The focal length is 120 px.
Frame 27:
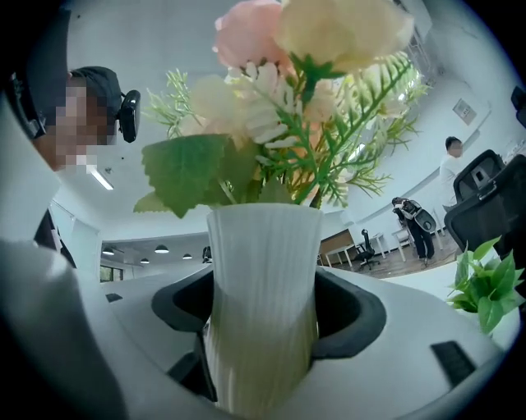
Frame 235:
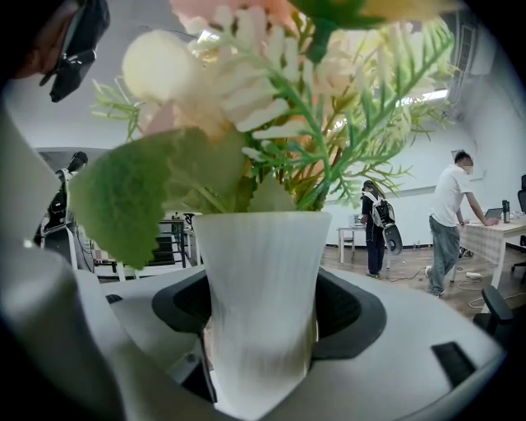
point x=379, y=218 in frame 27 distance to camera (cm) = 331
